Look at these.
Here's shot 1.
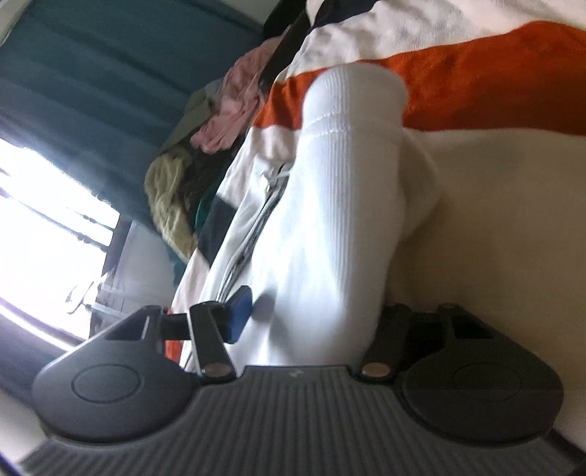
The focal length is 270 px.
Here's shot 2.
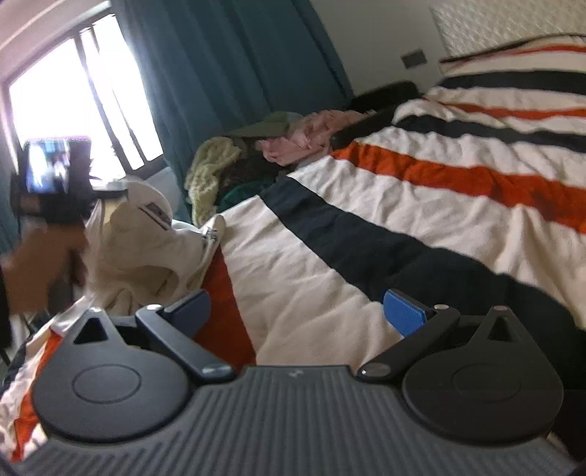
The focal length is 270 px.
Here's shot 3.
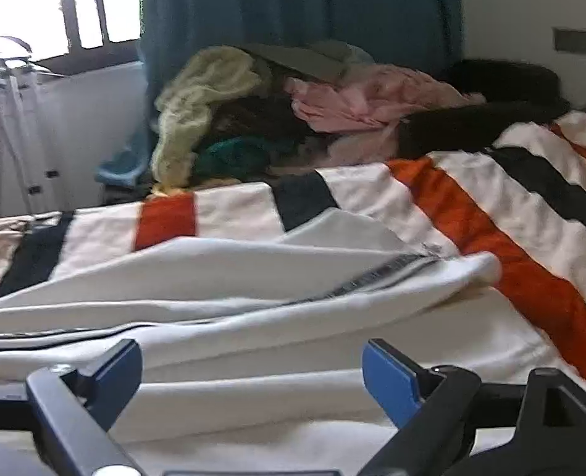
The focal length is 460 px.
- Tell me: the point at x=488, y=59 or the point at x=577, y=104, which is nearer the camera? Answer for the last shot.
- The point at x=577, y=104, it seems.
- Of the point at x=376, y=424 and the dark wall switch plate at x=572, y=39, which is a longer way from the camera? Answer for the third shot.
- The dark wall switch plate at x=572, y=39 is farther.
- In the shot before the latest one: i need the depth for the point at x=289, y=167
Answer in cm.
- The point at x=289, y=167 sits about 128 centimeters away.
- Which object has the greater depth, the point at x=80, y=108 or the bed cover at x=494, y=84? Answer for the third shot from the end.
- Farther: the point at x=80, y=108
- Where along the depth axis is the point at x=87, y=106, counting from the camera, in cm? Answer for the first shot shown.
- 105 centimeters.
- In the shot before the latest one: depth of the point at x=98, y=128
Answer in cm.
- That's 141 centimeters.
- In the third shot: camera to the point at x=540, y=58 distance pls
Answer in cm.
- Approximately 150 centimeters.
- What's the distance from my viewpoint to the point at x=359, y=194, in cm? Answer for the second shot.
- About 46 centimeters.
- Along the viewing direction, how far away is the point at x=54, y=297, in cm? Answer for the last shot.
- Its depth is about 48 centimeters.
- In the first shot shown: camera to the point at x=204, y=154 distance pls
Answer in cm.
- That's 104 centimeters.
